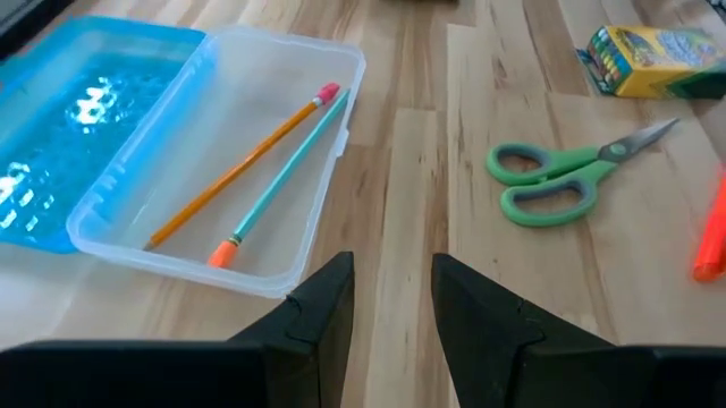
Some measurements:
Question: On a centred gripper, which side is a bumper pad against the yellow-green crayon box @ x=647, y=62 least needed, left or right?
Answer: left

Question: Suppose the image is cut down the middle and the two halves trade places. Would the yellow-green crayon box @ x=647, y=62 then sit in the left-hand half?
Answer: yes

